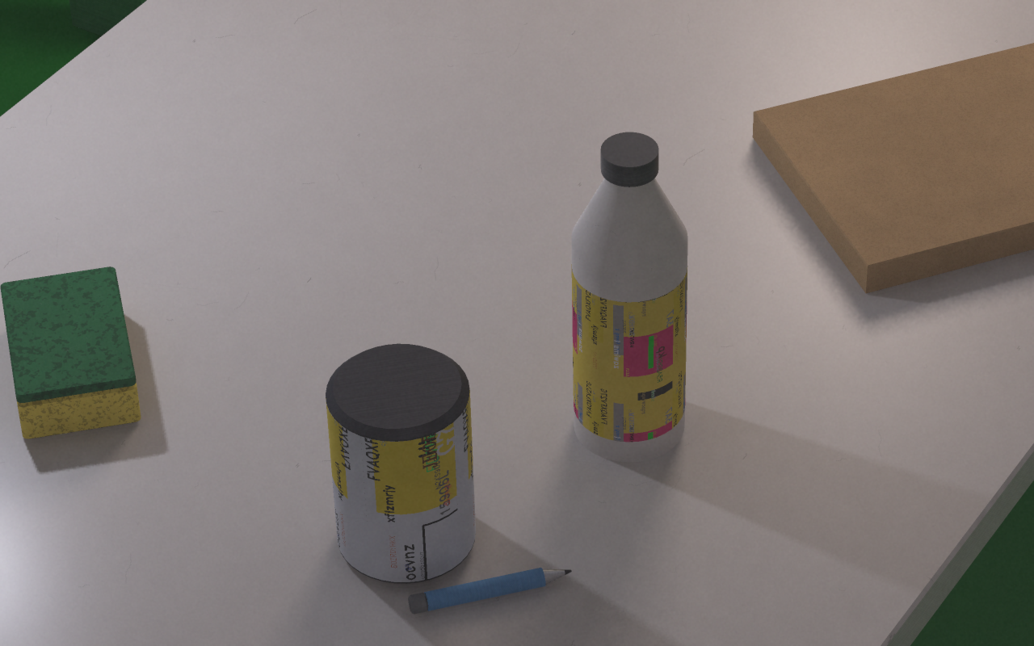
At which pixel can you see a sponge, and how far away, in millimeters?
(69,353), 1757 millimeters

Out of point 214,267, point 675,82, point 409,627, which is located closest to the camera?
point 409,627

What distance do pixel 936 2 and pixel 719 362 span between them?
0.388 metres

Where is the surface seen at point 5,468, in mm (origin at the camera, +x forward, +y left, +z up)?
(1736, 282, -80)

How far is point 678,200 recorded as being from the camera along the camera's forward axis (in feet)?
6.250

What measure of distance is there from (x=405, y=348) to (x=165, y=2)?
0.524 meters

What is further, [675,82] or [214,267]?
[675,82]

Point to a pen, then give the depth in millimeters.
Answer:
(483, 589), 1644 millimeters

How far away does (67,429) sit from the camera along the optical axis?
175.3 centimetres

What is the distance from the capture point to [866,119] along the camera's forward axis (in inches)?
75.90

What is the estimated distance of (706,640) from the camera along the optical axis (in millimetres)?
1625

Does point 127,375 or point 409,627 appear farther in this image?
point 127,375

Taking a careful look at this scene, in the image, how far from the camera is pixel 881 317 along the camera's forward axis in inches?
71.56

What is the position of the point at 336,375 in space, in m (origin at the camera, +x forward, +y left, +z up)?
(1.622, 0.093, -0.027)

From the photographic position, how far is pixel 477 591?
5.392ft

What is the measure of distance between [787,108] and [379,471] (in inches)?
18.02

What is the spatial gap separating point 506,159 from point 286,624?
0.411m

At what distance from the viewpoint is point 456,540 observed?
65.06 inches

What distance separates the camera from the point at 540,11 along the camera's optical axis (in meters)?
2.061
